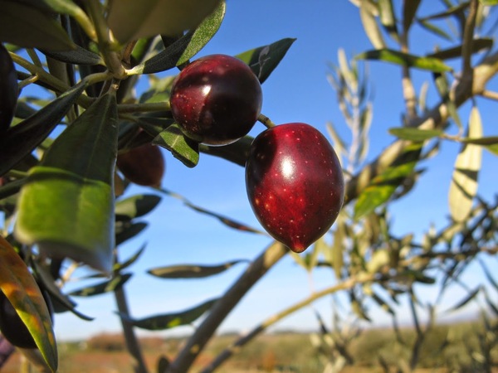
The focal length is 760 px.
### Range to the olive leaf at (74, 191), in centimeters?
It's 11.7 centimeters away.

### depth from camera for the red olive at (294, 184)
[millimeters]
It's roughly 147 millimeters from the lens.

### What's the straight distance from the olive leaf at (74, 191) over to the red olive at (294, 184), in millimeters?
They're about 47 millimeters apart.

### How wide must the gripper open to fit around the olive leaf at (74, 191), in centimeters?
I'd estimate 1.3 centimeters.

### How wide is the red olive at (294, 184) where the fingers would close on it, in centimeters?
Best guess: 1.9 centimeters.

